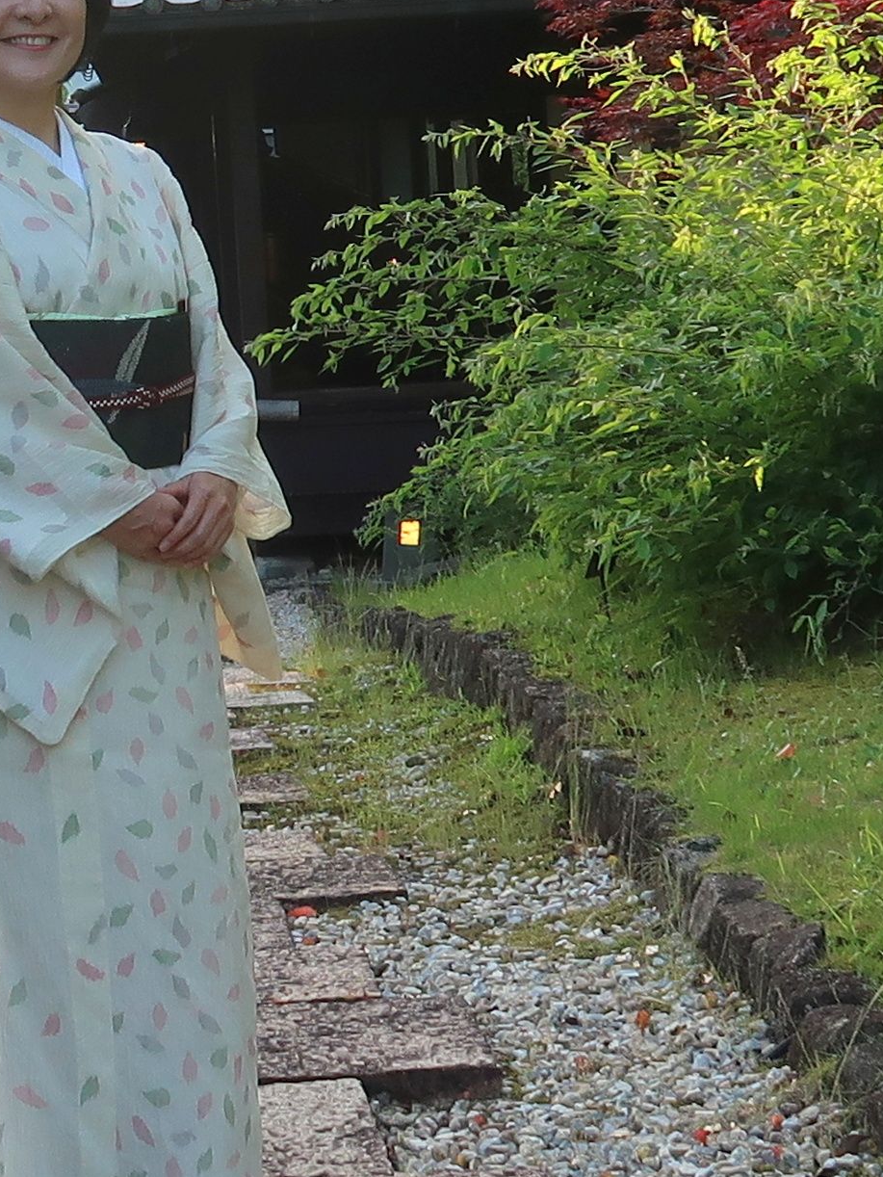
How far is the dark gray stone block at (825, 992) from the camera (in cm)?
350.0
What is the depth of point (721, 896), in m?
4.05
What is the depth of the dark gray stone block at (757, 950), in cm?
378.1
